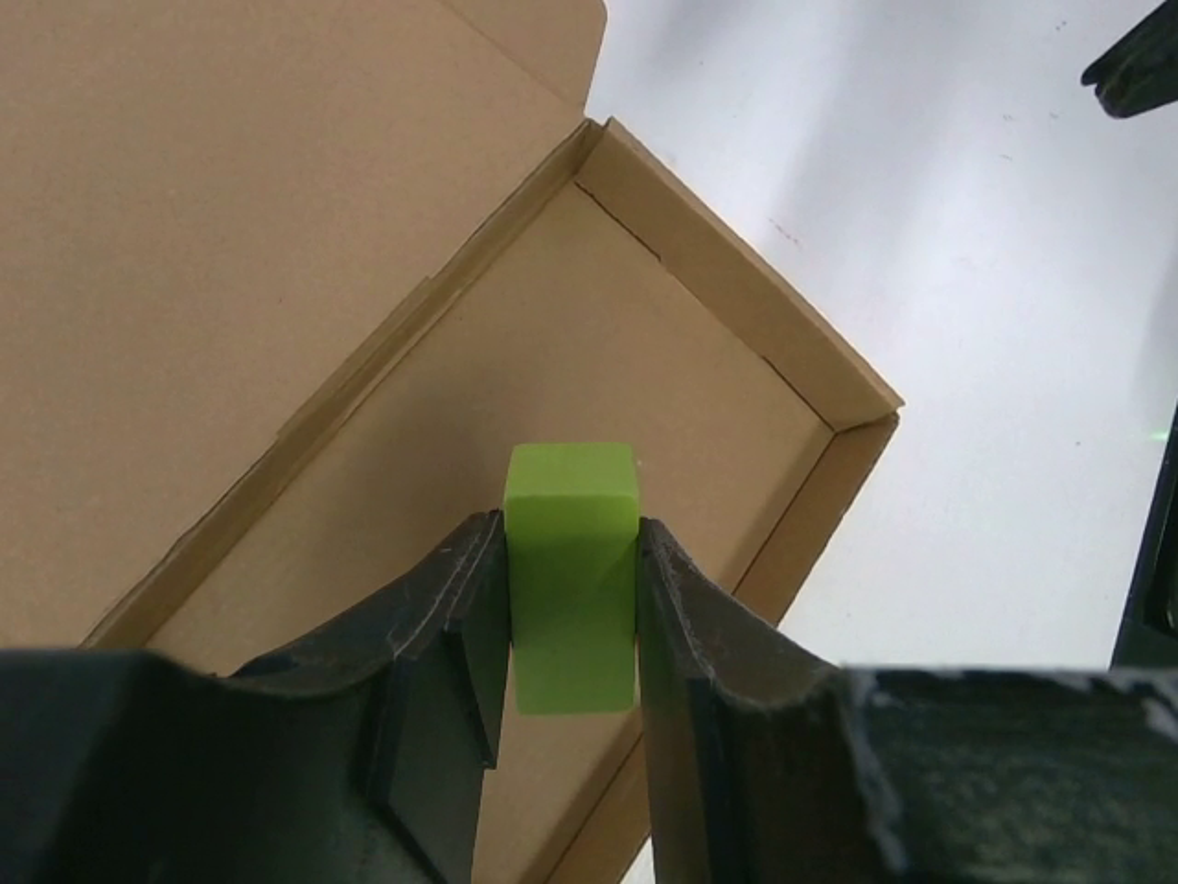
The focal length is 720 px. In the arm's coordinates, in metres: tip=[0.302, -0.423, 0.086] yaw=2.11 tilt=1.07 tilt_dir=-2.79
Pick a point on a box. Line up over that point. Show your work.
Box: pixel (328, 253)
Going straight down, the gripper lands at: (574, 527)
Offset right in the image ≈ -0.054 m
Offset up in the image ≈ 0.071 m
Image right, in the arm's axes = (cos(yaw), sin(yaw)) = (cos(2.11), sin(2.11)) = (-0.513, 0.858)
Image up, in the arm's axes = (-sin(yaw), cos(yaw)) = (-0.858, -0.513)
Move = offset right · image right + offset up · image up = -0.054 · (-0.513, 0.858) + 0.071 · (-0.858, -0.513) = (-0.033, -0.083) m
Goal = tip + move = (0.302, -0.423) + (-0.033, -0.083) = (0.269, -0.506) m
Distance to move = √((-0.033)² + (-0.083)²) = 0.089 m
Lined up to begin with (within 0.02 m)? 0.089 ≥ 0.02, so no
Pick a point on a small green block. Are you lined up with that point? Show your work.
Small green block: pixel (571, 501)
Going straight down, the gripper lands at: (574, 527)
Offset right in the image ≈ -0.007 m
Offset up in the image ≈ 0.003 m
Image right, in the arm's axes = (cos(yaw), sin(yaw)) = (cos(2.11), sin(2.11)) = (-0.513, 0.858)
Image up, in the arm's axes = (-sin(yaw), cos(yaw)) = (-0.858, -0.513)
Move = offset right · image right + offset up · image up = -0.007 · (-0.513, 0.858) + 0.003 · (-0.858, -0.513) = (0.001, -0.008) m
Goal = tip + move = (0.302, -0.423) + (0.001, -0.008) = (0.303, -0.431) m
Distance to move = √(0.001² + (-0.008)²) = 0.008 m
Lined up (within 0.02 m)? 0.008 < 0.02, so yes
